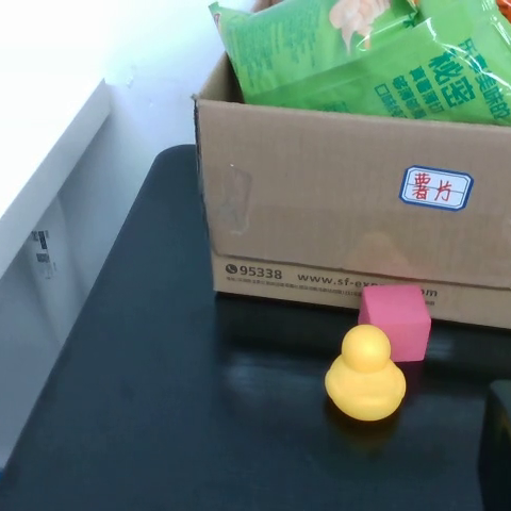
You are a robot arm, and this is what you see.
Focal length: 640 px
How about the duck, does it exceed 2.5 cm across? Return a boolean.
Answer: true
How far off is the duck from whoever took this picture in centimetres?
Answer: 36.5 cm
